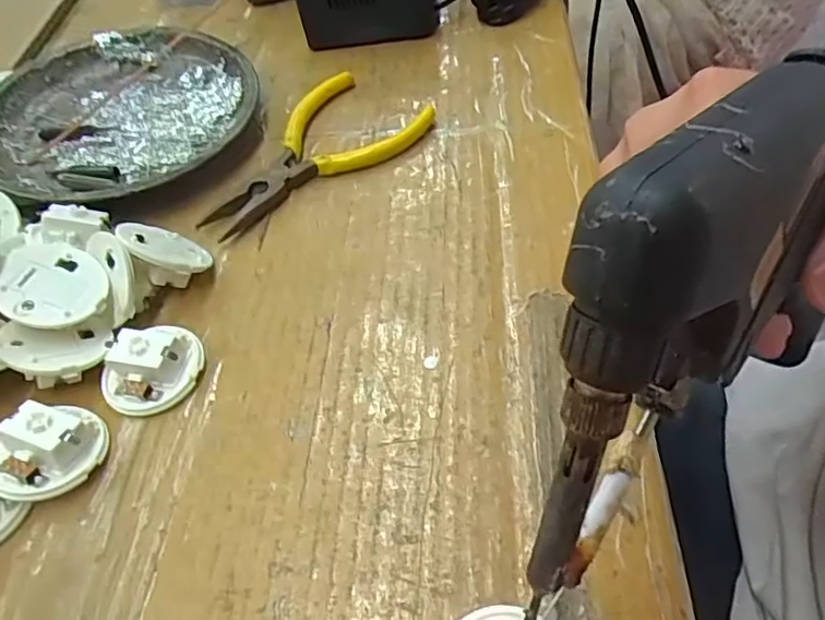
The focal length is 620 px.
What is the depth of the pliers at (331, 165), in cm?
30.0
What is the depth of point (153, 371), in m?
0.223
